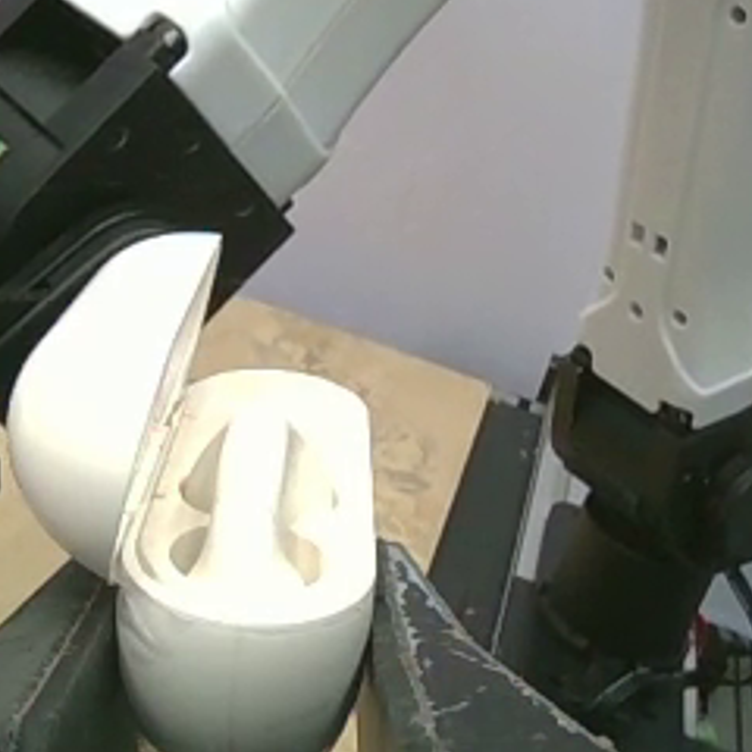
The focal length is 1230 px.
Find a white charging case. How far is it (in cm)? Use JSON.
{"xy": [217, 493], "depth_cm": 11.9}
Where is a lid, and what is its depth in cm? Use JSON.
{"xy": [98, 390], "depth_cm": 11.4}
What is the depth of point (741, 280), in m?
0.419
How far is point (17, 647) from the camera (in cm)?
10.2
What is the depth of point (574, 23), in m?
0.723
